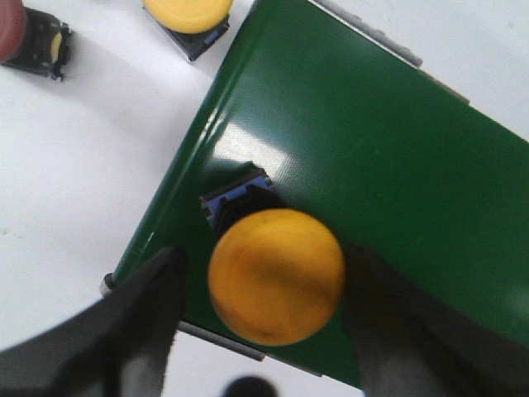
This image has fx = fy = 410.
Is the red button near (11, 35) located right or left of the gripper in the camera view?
left
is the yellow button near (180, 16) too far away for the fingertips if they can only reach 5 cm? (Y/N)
Y
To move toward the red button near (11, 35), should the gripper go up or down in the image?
up
